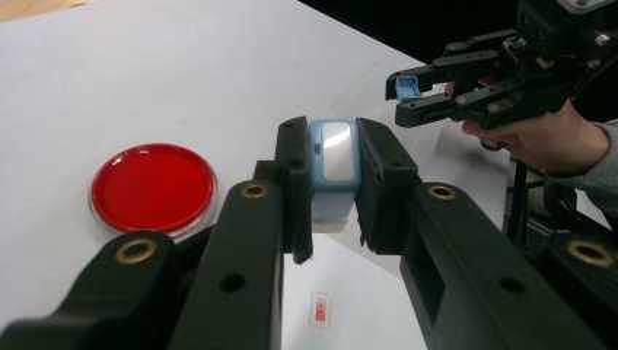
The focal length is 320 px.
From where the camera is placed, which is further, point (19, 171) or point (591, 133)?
point (591, 133)

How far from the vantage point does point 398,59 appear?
1.492 ft

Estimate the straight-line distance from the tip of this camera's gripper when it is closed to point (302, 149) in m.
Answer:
0.02

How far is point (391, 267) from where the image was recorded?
234mm

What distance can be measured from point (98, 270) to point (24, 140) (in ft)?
0.79

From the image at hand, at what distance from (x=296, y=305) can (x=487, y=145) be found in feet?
0.84

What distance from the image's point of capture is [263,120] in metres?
0.30

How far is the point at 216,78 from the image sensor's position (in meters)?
0.33

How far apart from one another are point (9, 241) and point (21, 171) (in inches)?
2.09

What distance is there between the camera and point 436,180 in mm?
309

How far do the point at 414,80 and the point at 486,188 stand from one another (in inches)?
5.77

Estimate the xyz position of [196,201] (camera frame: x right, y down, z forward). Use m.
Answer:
(-0.076, 0.018, 0.213)

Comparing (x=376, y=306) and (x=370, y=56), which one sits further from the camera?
(x=370, y=56)

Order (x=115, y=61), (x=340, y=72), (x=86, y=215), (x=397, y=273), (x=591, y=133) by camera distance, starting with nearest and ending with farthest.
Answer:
(x=86, y=215) → (x=397, y=273) → (x=591, y=133) → (x=115, y=61) → (x=340, y=72)

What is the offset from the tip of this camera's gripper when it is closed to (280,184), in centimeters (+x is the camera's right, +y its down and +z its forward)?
(-1.2, 0.7, -2.1)

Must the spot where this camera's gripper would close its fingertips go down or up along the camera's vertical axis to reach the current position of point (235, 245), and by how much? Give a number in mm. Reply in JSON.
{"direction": "down", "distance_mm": 18}

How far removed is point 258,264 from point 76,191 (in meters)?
0.21

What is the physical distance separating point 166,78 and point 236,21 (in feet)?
0.51

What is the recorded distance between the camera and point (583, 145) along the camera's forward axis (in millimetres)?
263

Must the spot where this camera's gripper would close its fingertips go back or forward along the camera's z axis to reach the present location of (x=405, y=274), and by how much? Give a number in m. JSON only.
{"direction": "back", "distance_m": 0.021}

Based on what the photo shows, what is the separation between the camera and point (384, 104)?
1.220 feet

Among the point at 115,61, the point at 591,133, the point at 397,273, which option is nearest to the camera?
the point at 397,273

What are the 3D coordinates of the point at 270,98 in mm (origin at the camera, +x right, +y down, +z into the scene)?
(-40, -79, 326)

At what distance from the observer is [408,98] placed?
245 millimetres

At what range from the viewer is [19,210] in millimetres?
193

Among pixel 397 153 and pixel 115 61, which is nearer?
pixel 397 153

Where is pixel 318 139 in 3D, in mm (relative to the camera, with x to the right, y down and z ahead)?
(3, -12, 105)
